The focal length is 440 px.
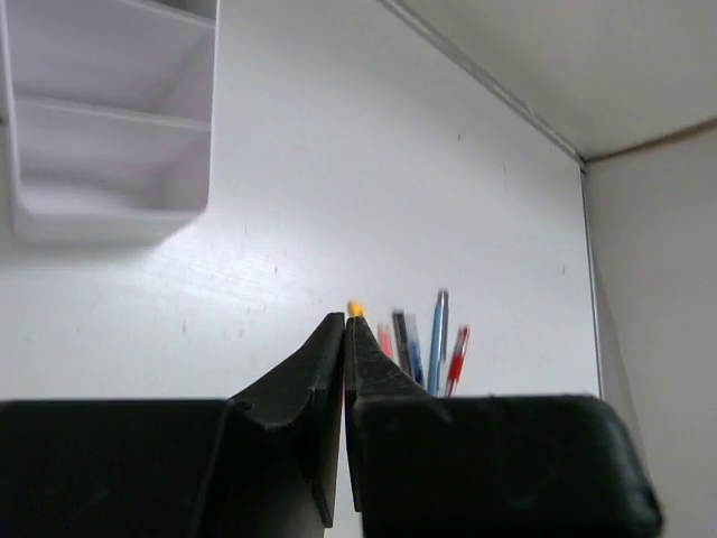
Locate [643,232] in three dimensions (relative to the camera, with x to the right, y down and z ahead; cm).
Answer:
(52.4, -8.0, 80.7)

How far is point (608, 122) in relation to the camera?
77.4 cm

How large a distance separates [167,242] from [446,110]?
1.365 feet

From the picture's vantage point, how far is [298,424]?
0.209 ft

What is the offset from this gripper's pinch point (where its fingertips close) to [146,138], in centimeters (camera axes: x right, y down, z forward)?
(-11.8, -9.5, 10.0)

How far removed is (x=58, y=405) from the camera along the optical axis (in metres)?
0.035

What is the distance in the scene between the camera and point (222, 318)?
0.334 metres

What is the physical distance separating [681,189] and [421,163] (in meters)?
0.564

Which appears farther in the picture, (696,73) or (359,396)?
(696,73)

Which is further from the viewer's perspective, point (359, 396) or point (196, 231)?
point (196, 231)

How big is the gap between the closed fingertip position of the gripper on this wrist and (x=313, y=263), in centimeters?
25.2

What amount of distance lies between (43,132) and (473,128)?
20.75 inches

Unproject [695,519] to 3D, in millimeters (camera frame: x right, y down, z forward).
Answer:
(511, 373, 666)

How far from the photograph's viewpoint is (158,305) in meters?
0.306

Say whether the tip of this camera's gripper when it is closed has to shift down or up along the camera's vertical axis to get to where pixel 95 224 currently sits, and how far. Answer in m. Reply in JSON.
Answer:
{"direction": "up", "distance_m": 0.044}

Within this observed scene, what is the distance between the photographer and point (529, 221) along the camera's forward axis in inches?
26.39

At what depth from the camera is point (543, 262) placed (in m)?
0.678

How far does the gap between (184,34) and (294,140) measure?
173mm

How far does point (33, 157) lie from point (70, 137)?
29mm

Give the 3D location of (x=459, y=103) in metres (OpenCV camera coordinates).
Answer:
(0.136, -0.238, 0.607)

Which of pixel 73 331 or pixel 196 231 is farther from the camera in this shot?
pixel 196 231

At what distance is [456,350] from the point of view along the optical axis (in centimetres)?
50.1

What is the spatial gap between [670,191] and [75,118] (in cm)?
91.6

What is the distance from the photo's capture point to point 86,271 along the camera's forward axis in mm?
282

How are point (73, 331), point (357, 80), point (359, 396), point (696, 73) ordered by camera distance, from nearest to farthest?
point (359, 396)
point (73, 331)
point (357, 80)
point (696, 73)

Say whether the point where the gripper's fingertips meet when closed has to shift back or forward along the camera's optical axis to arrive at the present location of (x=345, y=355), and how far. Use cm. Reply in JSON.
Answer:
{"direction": "back", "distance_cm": 2.7}

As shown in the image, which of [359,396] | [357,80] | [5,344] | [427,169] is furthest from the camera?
[427,169]
